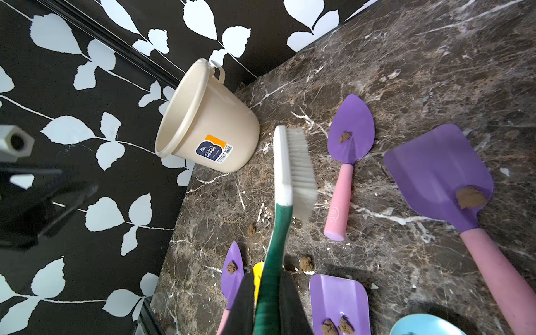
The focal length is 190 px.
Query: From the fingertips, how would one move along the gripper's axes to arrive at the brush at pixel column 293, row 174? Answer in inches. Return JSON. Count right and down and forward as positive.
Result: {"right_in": 0.7, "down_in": -1.1, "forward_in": 2.2}
